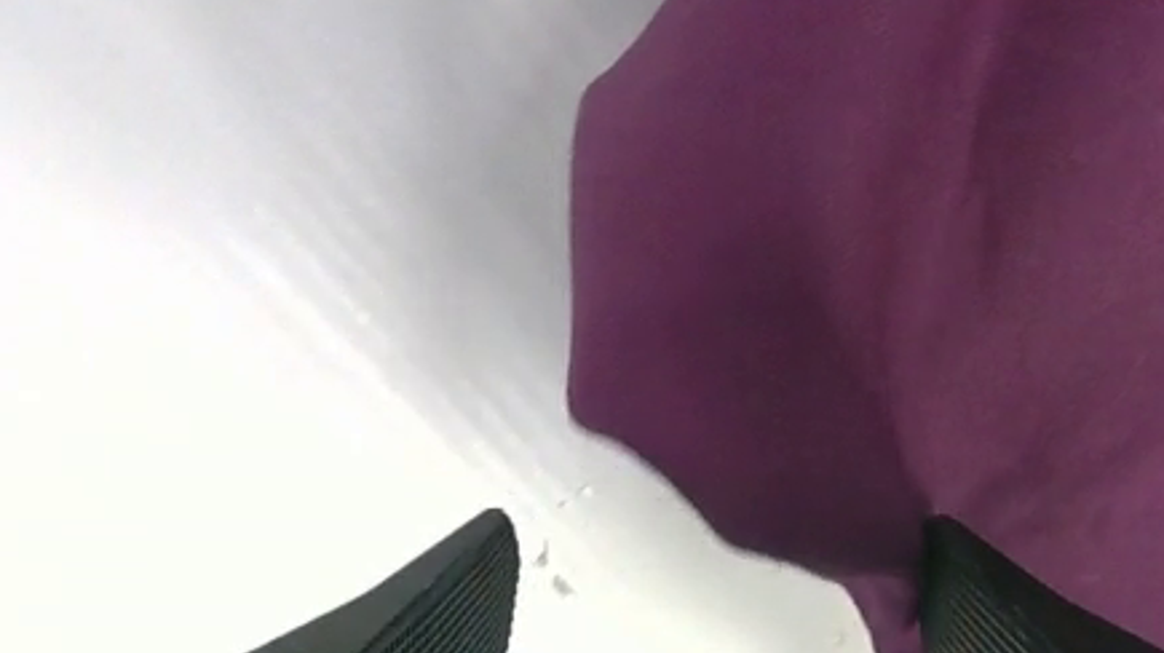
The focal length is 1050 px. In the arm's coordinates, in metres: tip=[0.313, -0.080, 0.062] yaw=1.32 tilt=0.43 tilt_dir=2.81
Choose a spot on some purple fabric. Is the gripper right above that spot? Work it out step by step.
Purple fabric: at (1069, 183)
Going straight down, the gripper lands at: (712, 505)
Gap right in the image ≈ 0.056 m
Gap up in the image ≈ 0.044 m
Image right, in the arm's axes = (cos(yaw), sin(yaw)) = (cos(1.32), sin(1.32)) = (0.248, 0.969)
Image up, in the arm's axes = (-sin(yaw), cos(yaw)) = (-0.969, 0.248)
Move = gap right × image right + gap up × image up = 0.056 × (0.248, 0.969) + 0.044 × (-0.969, 0.248) = (-0.029, 0.065) m
New position = tip + move = (0.313, -0.080) + (-0.029, 0.065) = (0.284, -0.015) m
Length of the move = √((-0.029)² + 0.065²) = 0.071 m
Lined up (within 0.02 m)? 0.071 ≥ 0.02, so no
